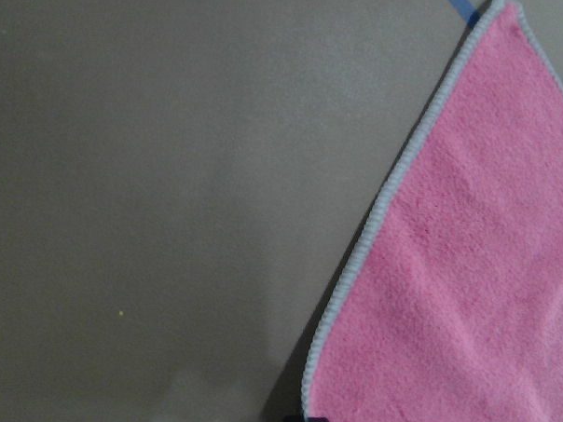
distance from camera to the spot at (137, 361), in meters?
The distance between the lens and the spot at (137, 361) is 0.140 meters.
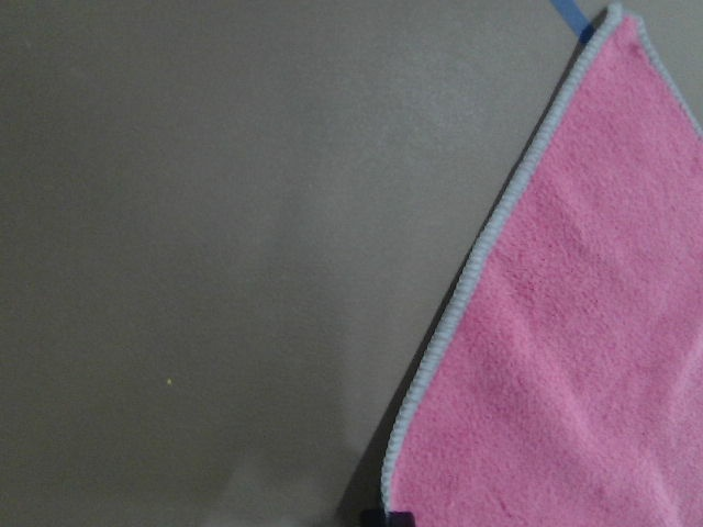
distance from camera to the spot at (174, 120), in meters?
The distance between the lens and the spot at (174, 120) is 0.134 meters.
